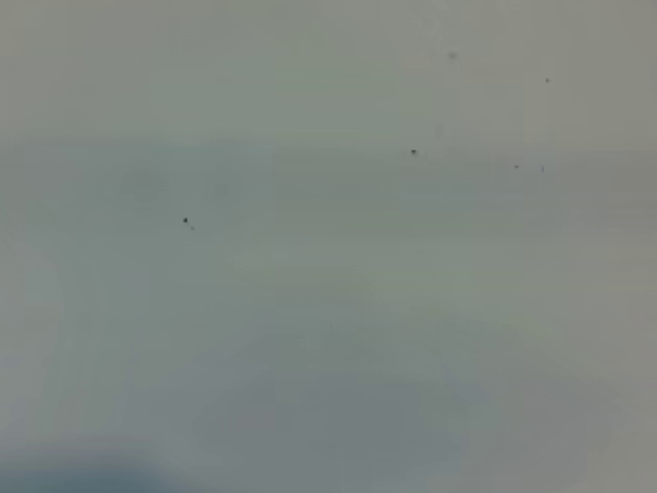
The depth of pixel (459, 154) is 36.0 centimeters.
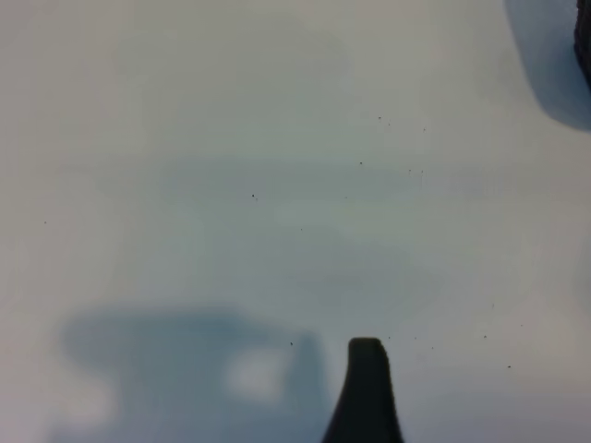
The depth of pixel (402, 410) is 30.4 centimeters.
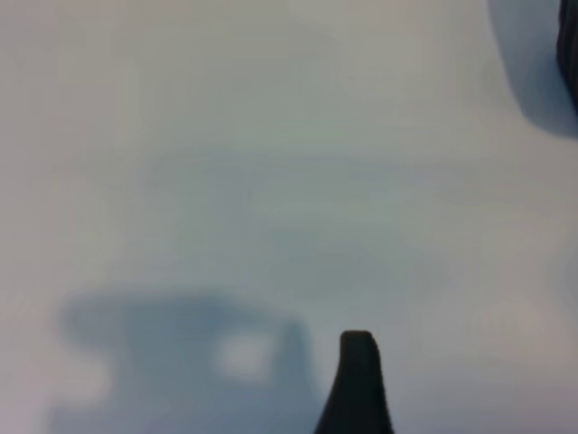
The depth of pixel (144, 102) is 39.6 centimeters.
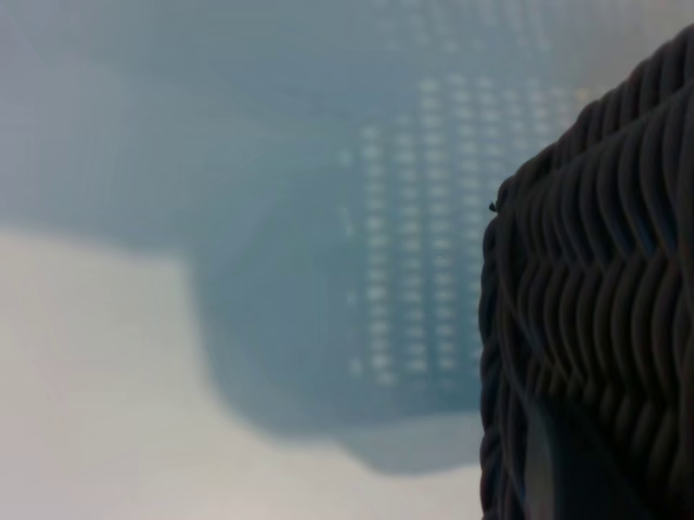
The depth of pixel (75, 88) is 14.3 centimeters.
